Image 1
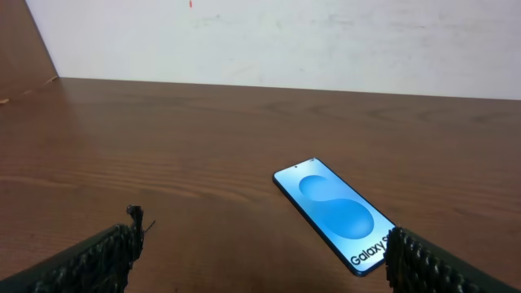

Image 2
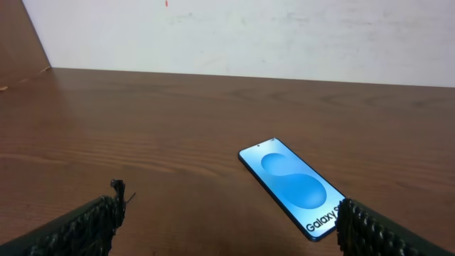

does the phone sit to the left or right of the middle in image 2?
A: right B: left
A
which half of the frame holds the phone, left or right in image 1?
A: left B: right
B
